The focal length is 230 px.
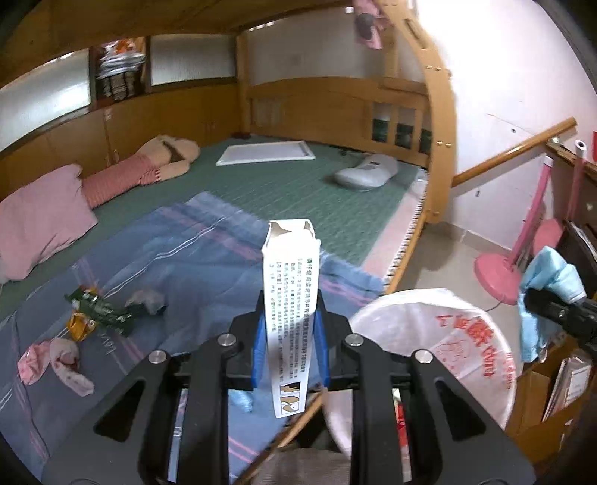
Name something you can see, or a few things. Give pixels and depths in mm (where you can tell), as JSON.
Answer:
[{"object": "blue striped sheet", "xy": [179, 261], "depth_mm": 477}, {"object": "narrow white carton", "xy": [291, 317], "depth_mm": 98}, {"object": "light blue face mask", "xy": [552, 276]}, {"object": "green mattress", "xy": [291, 194], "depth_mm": 762}, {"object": "green wrapper", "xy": [101, 312], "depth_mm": 277}, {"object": "white plastic bag", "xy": [440, 343], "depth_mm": 306}]

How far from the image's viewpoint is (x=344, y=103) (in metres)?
1.124

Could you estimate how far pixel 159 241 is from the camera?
21.47 inches

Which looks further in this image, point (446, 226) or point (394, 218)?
point (446, 226)

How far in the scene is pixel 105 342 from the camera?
0.958 feet

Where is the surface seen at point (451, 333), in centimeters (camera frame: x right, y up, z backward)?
(27.8, -16.0, -29.4)

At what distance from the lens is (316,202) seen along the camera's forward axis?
0.712 meters

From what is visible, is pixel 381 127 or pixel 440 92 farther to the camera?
pixel 381 127

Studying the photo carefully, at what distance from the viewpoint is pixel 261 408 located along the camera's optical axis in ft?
0.768

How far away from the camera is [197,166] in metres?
1.089

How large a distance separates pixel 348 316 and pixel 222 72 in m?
1.856

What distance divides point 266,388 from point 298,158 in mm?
1041

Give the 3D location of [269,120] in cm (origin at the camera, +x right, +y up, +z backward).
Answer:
(-14.6, 88.4, -153.7)

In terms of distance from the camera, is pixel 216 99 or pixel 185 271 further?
pixel 216 99

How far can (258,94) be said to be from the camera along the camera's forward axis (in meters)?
1.466

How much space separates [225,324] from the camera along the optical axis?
13.83 inches

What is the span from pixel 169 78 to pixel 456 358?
187.3 centimetres

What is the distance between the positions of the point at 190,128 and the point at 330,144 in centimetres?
96.8
